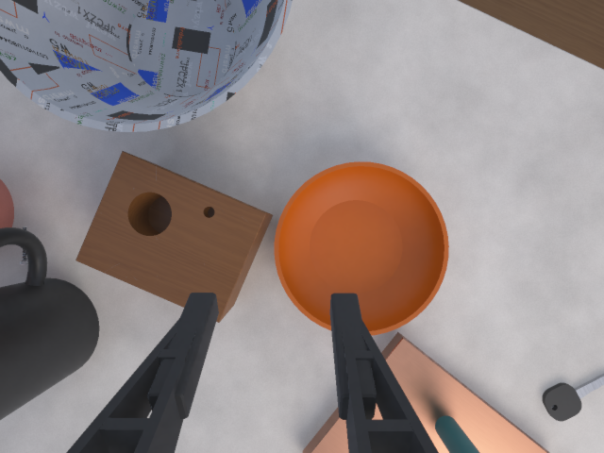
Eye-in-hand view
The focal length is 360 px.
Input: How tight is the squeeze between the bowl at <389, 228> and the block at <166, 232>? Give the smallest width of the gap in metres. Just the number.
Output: 0.007
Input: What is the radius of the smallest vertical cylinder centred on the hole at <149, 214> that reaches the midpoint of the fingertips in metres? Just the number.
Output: 0.084
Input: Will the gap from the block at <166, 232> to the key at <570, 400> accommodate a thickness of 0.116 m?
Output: Yes
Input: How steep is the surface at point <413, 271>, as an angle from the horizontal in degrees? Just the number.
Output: 34
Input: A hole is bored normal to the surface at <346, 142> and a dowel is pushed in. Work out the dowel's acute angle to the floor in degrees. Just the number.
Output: 90
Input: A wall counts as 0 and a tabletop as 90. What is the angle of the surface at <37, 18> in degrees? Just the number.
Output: 27
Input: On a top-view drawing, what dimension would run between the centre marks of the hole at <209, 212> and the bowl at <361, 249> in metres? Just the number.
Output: 0.092
